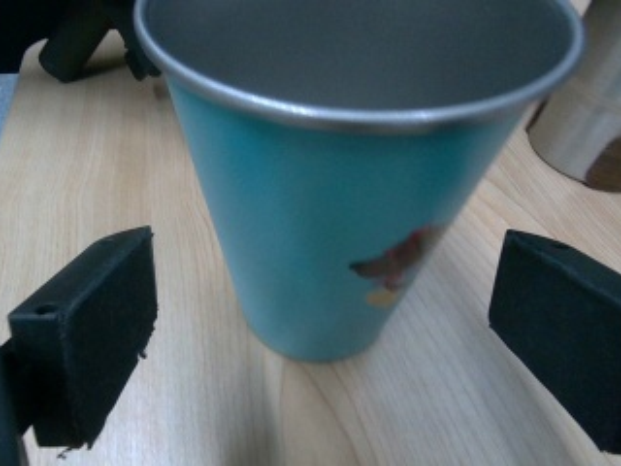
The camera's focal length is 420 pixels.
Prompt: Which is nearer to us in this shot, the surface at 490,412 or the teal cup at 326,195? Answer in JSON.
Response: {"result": "teal cup at 326,195"}

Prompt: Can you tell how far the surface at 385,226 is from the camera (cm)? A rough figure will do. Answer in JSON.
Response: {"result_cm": 9}

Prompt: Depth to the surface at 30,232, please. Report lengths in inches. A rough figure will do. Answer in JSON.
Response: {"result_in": 7}

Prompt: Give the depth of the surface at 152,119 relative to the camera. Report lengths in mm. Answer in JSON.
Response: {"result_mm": 240}

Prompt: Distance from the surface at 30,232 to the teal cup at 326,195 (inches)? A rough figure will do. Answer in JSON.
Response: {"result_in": 7}

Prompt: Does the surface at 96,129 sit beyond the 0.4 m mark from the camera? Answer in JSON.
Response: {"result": false}

